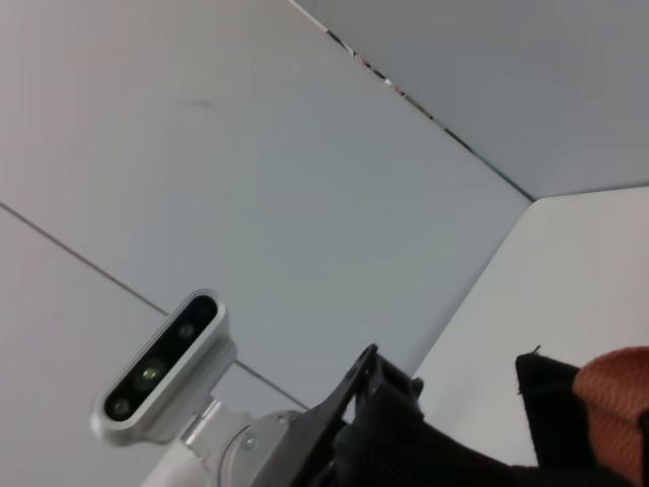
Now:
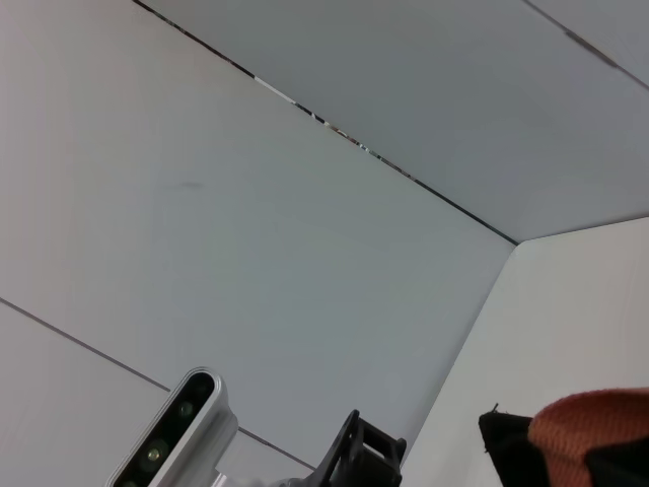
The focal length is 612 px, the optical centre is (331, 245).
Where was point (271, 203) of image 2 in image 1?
[284, 133]
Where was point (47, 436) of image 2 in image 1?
[39, 348]
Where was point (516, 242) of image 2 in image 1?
[533, 199]
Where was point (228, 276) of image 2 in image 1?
[234, 205]
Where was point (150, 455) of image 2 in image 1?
[146, 373]
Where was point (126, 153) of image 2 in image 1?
[137, 65]
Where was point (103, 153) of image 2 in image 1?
[114, 63]
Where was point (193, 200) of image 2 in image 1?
[204, 122]
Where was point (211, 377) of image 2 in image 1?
[214, 302]
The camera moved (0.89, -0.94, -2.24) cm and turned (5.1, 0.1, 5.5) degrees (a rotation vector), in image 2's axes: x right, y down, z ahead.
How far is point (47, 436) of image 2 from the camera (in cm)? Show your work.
In image 1: (39, 348)
Lens distortion: small
Without the rotation = (39, 348) rotated by (-5.1, -0.1, -5.5) degrees = (46, 434)
Shift in y = 434 - 436 = -2 px, too small to triangulate
Depth: about 71.5 cm
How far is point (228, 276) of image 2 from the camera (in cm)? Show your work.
In image 1: (234, 205)
Lens distortion: small
Without the rotation = (234, 205) rotated by (-5.1, -0.1, -5.5) degrees = (232, 269)
Shift in y = 269 - 276 = -7 px, too small to triangulate
Depth: about 77.4 cm
